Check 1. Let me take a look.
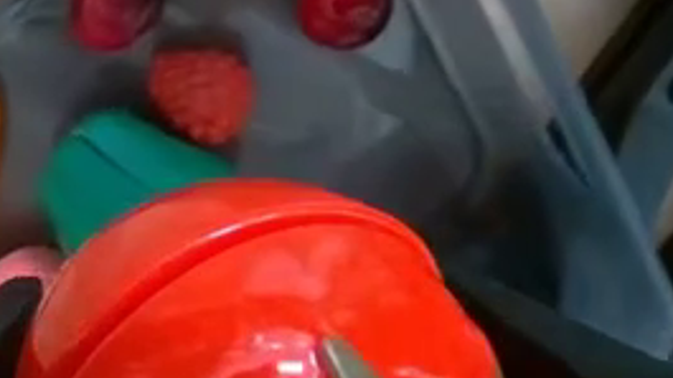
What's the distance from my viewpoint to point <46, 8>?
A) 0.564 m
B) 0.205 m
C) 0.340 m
B
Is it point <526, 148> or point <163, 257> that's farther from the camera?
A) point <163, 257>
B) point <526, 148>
B
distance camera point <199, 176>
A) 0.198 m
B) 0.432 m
A
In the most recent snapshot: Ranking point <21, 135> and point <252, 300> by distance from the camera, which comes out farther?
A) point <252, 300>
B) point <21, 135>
B
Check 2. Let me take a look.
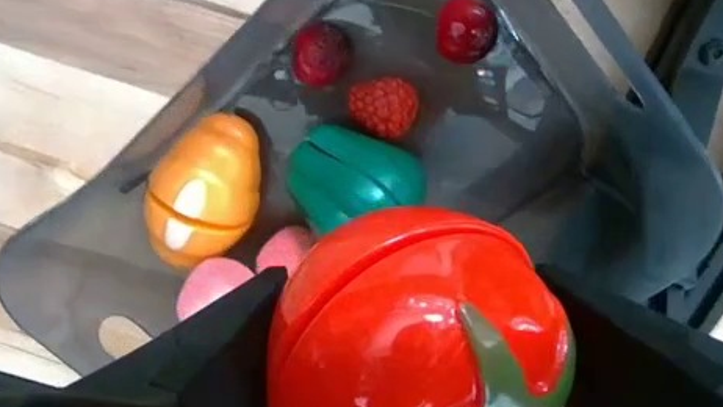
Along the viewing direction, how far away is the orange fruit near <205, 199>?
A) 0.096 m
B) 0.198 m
B
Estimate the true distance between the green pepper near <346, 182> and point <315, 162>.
0.016 m
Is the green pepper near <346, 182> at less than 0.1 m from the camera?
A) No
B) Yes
A
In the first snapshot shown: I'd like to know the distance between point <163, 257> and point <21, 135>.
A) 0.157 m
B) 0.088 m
A
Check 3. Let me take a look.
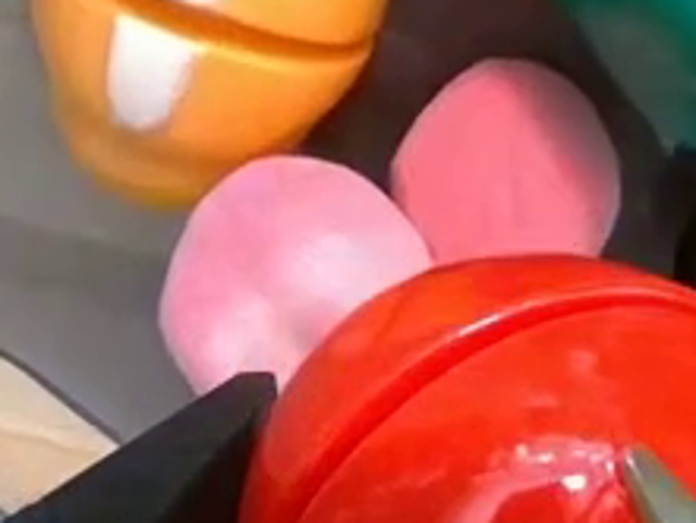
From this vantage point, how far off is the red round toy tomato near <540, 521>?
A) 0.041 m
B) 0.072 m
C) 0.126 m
B
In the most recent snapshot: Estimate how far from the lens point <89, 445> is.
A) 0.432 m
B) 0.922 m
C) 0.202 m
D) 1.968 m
C
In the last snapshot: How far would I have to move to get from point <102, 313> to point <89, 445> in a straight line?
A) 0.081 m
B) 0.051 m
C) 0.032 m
C
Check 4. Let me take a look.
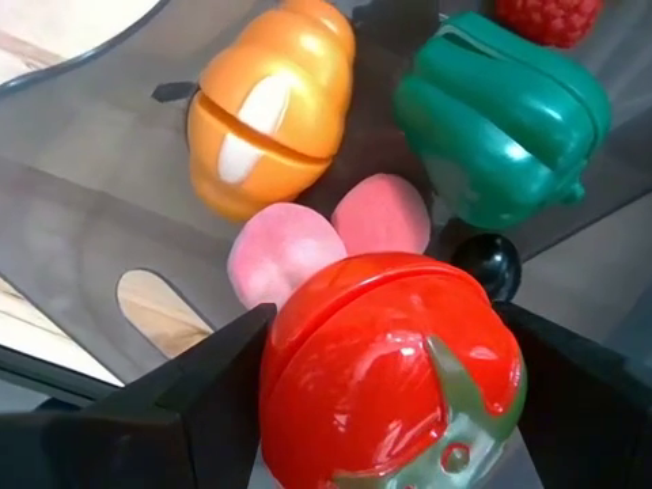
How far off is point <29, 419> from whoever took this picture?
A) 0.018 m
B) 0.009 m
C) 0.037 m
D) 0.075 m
C
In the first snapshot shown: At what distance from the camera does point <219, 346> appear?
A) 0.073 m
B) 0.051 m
A
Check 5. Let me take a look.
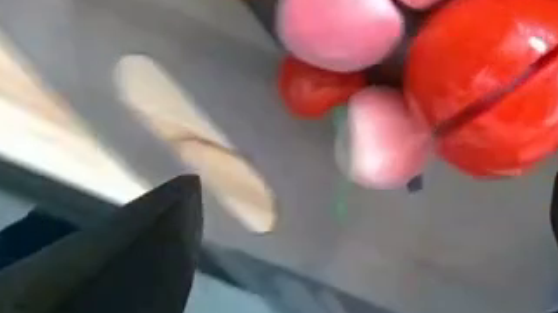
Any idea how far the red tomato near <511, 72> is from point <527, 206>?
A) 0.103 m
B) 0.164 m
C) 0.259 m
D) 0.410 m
A
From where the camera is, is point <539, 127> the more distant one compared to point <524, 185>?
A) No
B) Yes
A
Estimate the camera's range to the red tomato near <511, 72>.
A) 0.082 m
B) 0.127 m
B
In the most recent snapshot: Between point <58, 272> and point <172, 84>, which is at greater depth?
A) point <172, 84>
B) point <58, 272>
A
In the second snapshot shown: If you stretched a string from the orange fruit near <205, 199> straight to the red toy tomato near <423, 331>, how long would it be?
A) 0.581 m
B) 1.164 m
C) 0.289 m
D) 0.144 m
D
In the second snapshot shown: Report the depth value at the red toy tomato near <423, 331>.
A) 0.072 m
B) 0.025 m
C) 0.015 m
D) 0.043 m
A
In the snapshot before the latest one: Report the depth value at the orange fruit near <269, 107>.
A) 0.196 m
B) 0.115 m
B
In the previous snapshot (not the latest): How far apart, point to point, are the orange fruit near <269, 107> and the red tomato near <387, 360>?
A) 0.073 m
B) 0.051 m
A
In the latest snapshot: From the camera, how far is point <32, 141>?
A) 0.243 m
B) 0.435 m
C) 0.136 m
A
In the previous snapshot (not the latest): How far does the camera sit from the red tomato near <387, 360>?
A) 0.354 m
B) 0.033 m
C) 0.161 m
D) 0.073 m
D
